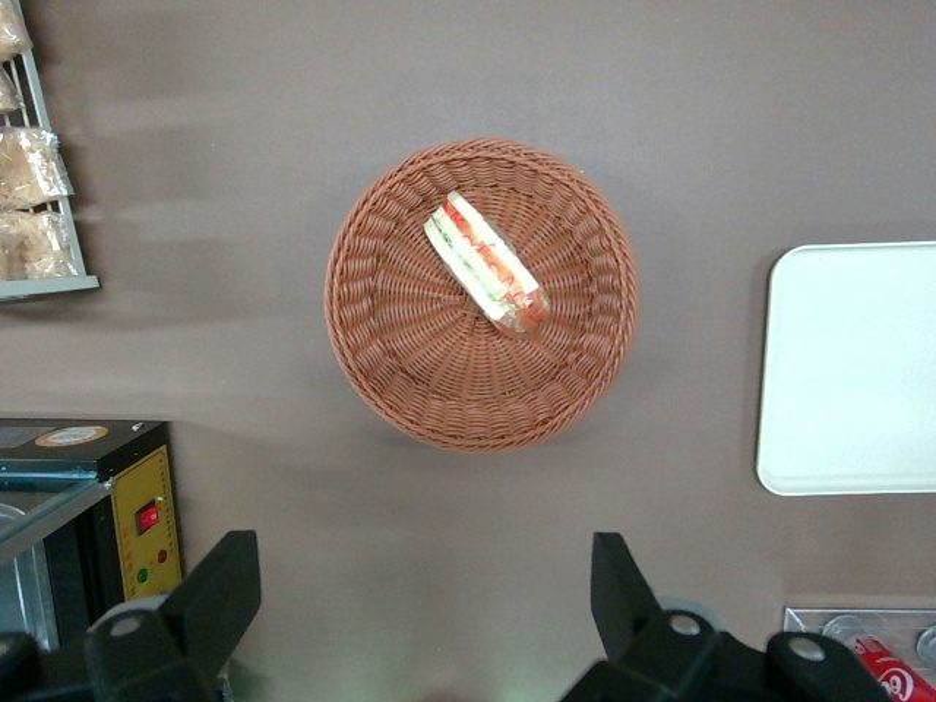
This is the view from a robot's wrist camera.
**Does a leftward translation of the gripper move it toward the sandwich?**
no

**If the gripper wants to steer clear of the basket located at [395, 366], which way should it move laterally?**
right

